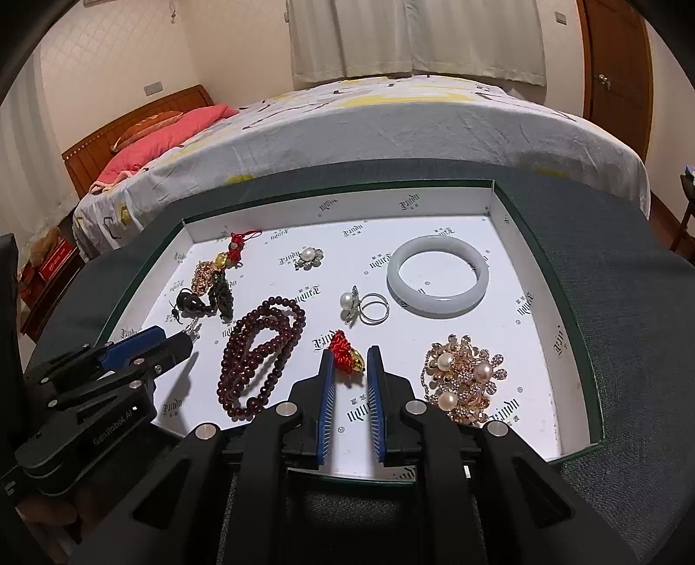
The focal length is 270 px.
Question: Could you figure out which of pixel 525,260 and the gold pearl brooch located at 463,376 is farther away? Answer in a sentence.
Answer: Pixel 525,260 is the more distant one.

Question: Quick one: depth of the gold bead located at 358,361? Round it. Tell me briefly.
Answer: Estimated at 0.13 meters.

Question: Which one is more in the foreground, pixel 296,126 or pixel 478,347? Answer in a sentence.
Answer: It's pixel 478,347.

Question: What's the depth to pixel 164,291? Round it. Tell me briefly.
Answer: Depth: 0.22 meters.

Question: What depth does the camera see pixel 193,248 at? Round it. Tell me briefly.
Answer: Approximately 0.27 meters.

